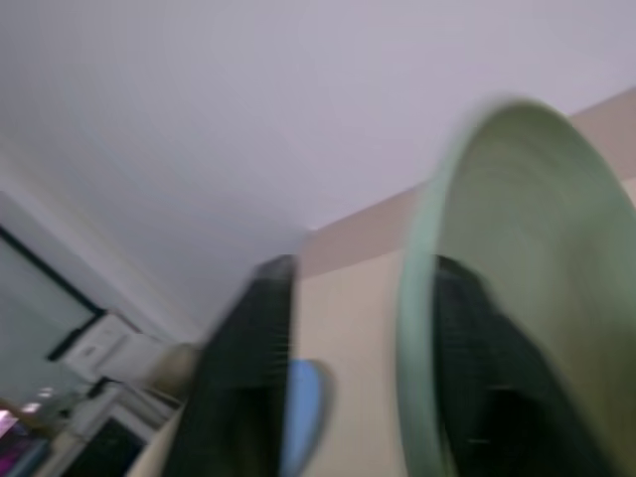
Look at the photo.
Report the depth value at the spot at pixel (x=550, y=258). [centimeters] 16.0
If you measured from the camera, would the spot at pixel (x=67, y=91) or the spot at pixel (x=431, y=333) be closer? spot at pixel (x=431, y=333)
Seen from the camera, which is farther off, the spot at pixel (x=326, y=398) or the spot at pixel (x=615, y=182)? spot at pixel (x=326, y=398)
depth of the spot at pixel (x=568, y=202)
[centimeters] 16.5
